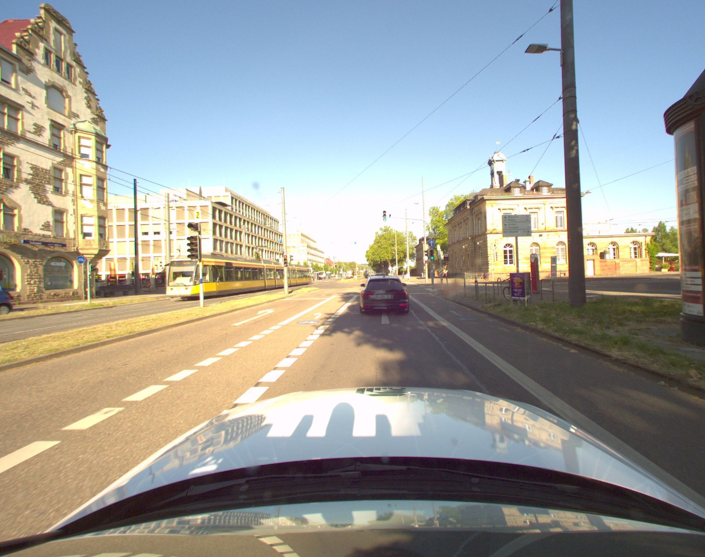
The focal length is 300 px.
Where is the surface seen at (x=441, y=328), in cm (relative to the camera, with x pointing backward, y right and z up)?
(-822, 247, -134)

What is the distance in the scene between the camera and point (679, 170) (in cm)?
507

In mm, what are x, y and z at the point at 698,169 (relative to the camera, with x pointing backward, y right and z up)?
(-4748, 6003, 1857)

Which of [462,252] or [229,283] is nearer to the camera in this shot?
[229,283]

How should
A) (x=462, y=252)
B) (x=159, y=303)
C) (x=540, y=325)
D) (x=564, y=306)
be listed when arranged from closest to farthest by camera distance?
(x=540, y=325)
(x=564, y=306)
(x=159, y=303)
(x=462, y=252)

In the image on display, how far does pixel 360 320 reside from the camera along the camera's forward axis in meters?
9.99

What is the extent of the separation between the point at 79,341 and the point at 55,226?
28453 millimetres

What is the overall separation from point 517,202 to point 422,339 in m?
37.0

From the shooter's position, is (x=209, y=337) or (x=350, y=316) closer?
(x=209, y=337)

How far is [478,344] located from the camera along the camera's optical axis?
616 cm

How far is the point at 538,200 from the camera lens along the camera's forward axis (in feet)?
119

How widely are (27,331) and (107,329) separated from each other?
13.1 feet

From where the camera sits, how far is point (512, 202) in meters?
36.6

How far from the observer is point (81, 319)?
13052mm

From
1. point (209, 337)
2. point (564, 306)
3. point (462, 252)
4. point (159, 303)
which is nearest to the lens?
point (209, 337)

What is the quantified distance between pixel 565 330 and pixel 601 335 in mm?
730

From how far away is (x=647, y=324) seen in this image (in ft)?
21.7

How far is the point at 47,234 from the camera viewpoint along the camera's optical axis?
87.9ft

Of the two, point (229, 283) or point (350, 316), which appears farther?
point (229, 283)

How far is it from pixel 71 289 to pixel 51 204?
7153 millimetres

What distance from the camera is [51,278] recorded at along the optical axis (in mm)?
27686

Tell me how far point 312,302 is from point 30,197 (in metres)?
25.3

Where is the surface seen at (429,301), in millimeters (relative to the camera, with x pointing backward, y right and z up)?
(-15382, 4009, -1153)
